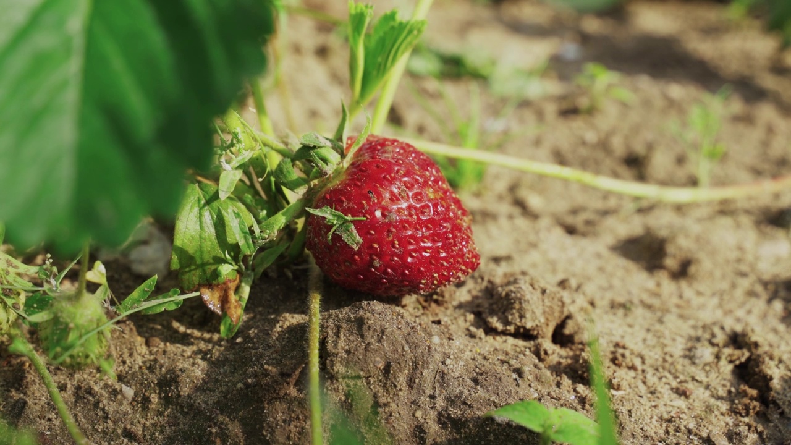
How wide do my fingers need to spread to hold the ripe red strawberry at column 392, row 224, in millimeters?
approx. 32 millimeters
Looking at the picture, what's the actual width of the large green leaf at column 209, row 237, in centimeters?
approx. 1.7 centimeters
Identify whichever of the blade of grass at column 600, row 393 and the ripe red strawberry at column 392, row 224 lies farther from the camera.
the ripe red strawberry
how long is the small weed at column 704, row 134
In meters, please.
approx. 0.030 meters
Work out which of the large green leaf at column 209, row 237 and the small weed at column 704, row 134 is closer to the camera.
the large green leaf
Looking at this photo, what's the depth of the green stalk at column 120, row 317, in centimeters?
approx. 20.6 centimeters
